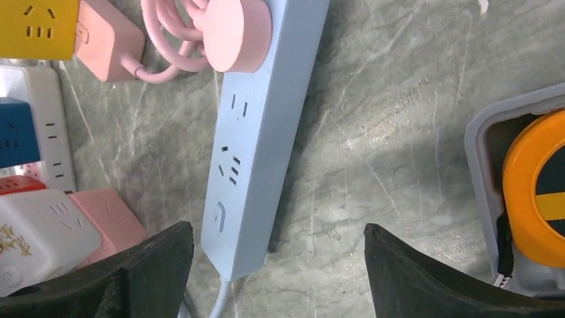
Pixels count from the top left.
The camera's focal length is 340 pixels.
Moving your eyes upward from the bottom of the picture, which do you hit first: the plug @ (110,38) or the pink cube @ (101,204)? the pink cube
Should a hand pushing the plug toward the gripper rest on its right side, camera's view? no
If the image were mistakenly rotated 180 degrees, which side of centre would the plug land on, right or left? right
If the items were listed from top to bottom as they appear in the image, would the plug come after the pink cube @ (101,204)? no
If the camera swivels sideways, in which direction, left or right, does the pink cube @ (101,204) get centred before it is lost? left
